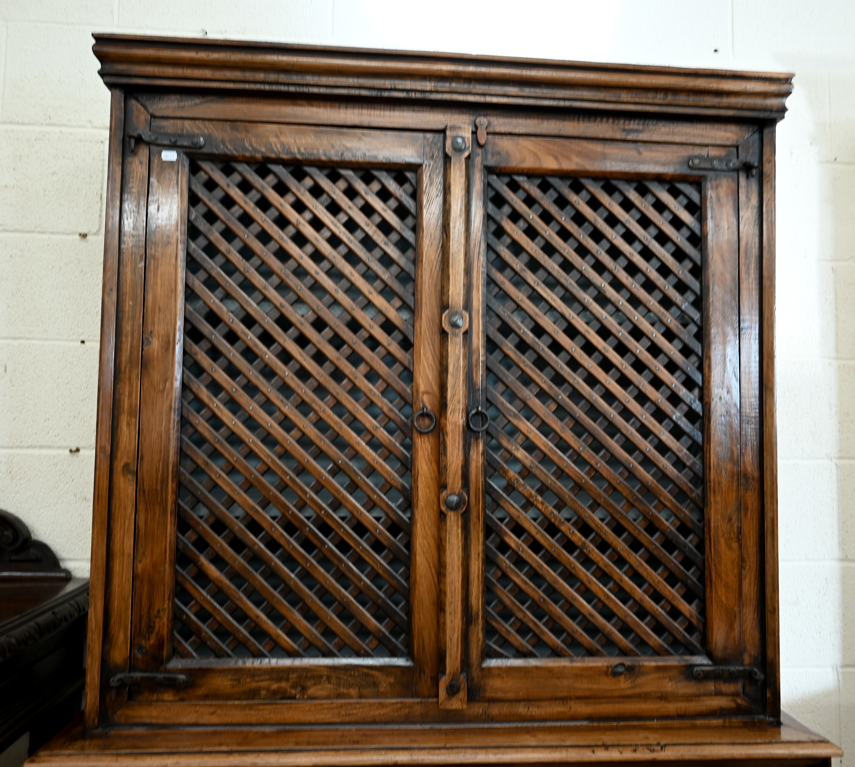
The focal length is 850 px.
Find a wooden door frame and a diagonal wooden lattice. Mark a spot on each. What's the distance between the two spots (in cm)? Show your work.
Wooden door frame: at (720, 483), depth ~ 141.9 cm
Diagonal wooden lattice: at (297, 412), depth ~ 138.9 cm
Gap across the image ~ 71.2 cm
Depth gap = 141.9 - 138.9 = 3.0 cm
Distance = sqrt(gap across the image**2 + depth gap**2) = sqrt(71.2**2 + 3.0**2) = 71.3 cm
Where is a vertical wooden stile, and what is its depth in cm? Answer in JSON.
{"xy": [125, 406], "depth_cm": 134.4}
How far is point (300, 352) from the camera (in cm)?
139.5
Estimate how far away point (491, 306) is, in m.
1.43
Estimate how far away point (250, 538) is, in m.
1.37
